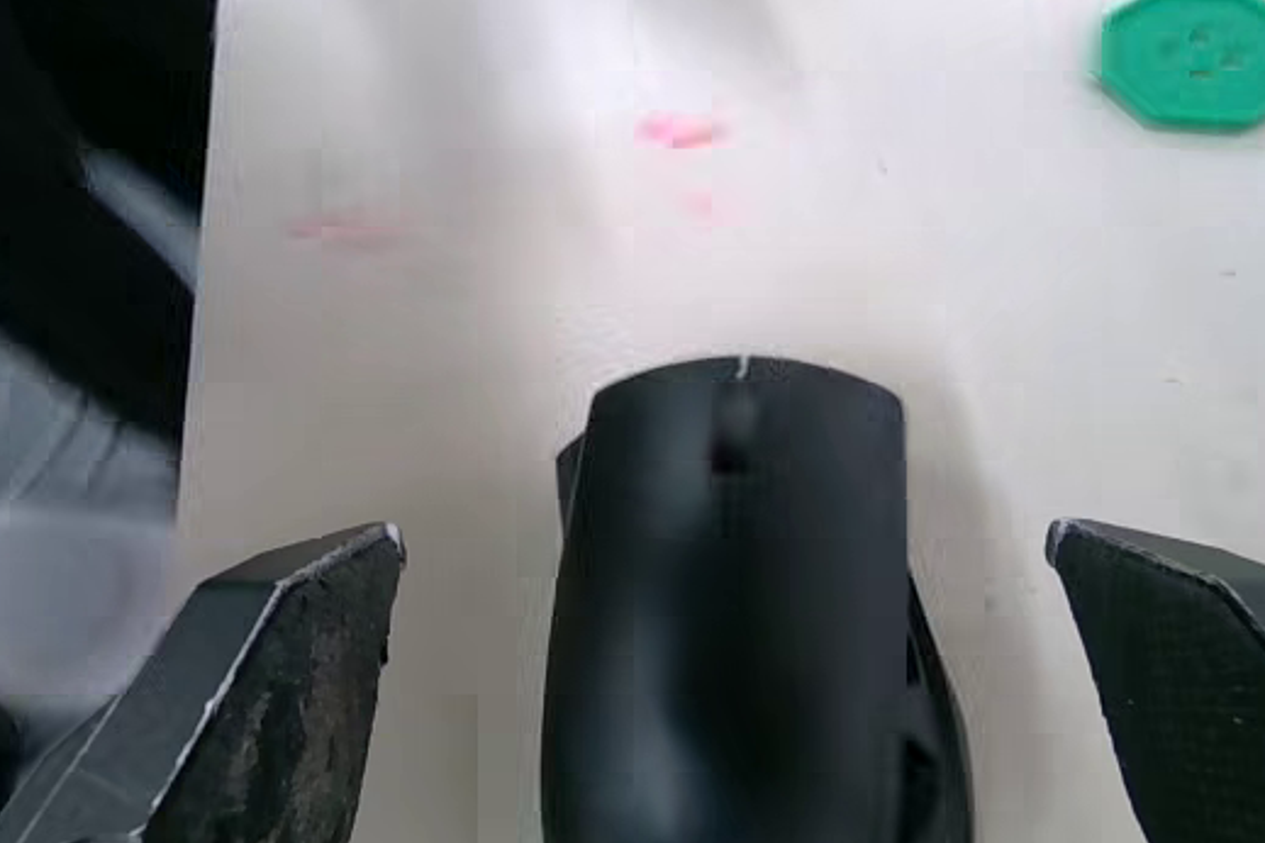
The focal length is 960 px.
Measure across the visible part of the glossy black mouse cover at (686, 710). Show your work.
Actual size ≈ 6.4 cm
Endpoints: (545, 720), (947, 693)
Apparent size = √((947 - 545)² + (720 - 693)²) = 403 px
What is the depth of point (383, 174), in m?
0.24
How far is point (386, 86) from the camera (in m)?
0.26
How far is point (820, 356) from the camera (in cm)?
19.6
